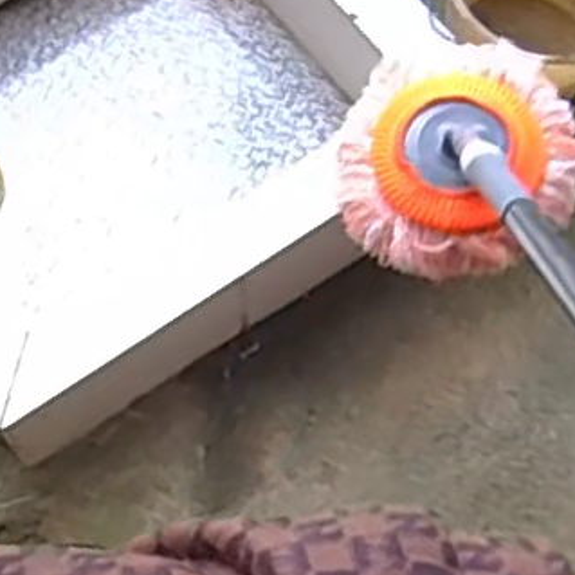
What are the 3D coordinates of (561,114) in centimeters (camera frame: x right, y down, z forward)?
(26.8, -17.0, 111.1)

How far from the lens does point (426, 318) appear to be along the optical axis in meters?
1.482

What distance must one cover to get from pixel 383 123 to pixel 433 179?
7.9 cm

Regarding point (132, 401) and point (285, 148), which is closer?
point (132, 401)

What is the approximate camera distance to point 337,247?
1.418m

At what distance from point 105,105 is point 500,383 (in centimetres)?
69.6

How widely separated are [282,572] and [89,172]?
1.299 m

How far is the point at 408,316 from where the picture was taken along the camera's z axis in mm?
1485

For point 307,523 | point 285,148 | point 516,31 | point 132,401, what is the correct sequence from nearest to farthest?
point 307,523, point 132,401, point 285,148, point 516,31

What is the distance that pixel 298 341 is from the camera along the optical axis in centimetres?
148.3

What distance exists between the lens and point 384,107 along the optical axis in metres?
1.097

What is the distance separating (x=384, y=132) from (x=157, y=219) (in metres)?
0.503

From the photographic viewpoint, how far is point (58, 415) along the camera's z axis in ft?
4.138

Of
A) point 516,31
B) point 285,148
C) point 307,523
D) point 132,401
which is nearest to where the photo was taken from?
point 307,523

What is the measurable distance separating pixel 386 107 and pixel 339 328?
45.9 cm

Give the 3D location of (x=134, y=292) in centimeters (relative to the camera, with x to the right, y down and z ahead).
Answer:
(-20.7, 0.7, 143.9)

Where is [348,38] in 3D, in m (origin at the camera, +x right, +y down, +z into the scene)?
(0.085, -0.356, 1.584)

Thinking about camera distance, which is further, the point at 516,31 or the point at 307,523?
the point at 516,31

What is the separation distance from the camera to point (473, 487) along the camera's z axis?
1.397 m

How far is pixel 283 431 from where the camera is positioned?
1407 mm

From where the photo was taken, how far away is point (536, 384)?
144.5cm

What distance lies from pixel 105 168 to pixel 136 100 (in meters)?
0.126
